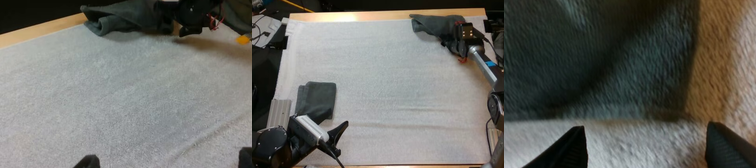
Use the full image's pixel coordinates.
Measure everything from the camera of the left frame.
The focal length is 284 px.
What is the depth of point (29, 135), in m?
0.46
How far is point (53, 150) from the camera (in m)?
0.45
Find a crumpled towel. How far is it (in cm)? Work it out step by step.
Pixel: (126, 17)
Endpoints: (86, 16), (163, 14)
Apparent span = √((163 − 86)² + (16 − 14)²) = 77 px
Actual span ≈ 17.9 cm
Distance = focal length × actual span / apparent span = 284 × 17.9 / 77 = 66.0 cm
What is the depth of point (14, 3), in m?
0.70
